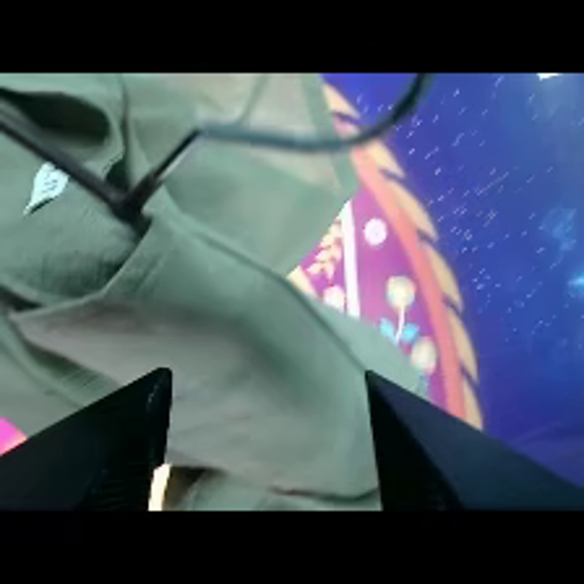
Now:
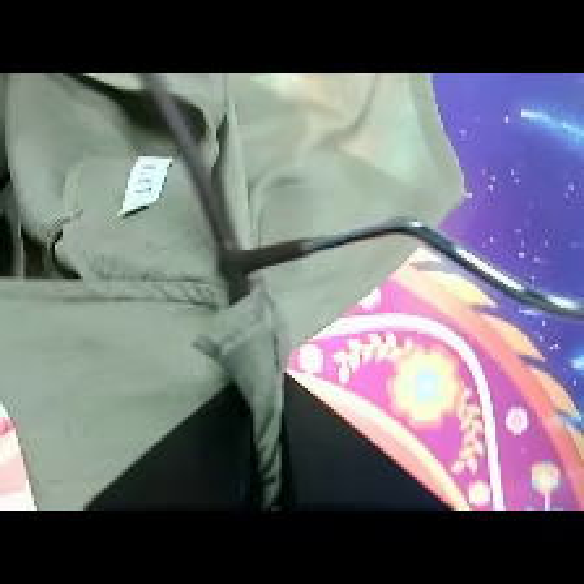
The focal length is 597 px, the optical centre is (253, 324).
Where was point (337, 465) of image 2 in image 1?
on the gripper
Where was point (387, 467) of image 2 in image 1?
on the gripper
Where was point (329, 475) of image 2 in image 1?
on the gripper
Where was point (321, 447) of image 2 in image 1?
on the gripper
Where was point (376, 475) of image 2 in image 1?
on the gripper
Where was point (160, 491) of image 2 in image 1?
on the gripper
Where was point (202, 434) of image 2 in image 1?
on the gripper
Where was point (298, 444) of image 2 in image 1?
on the gripper
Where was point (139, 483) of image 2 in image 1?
on the gripper
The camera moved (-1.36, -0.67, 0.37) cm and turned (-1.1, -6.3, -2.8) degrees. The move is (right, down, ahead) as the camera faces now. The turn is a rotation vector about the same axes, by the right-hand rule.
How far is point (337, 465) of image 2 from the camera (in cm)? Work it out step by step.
Same point in image 1: it moves with the camera, so can't triangulate
Depth by eye ≈ 10.8 cm
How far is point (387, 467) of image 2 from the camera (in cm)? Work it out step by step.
Same point in image 1: it moves with the camera, so can't triangulate
Depth by eye ≈ 10.8 cm
